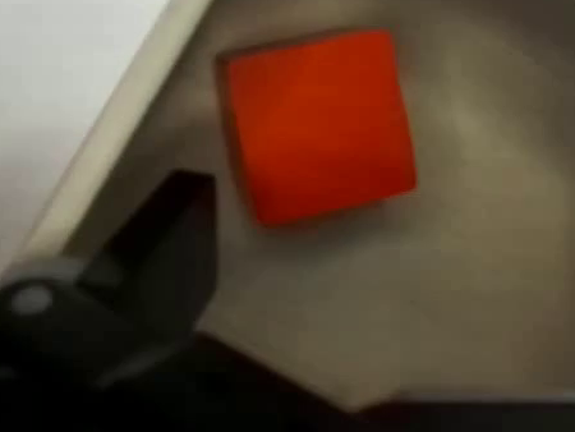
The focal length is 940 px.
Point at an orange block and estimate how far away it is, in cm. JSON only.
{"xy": [318, 127], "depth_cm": 17.7}
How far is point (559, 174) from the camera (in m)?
0.20
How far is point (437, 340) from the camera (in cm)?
20.2
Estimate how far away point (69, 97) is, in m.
0.19
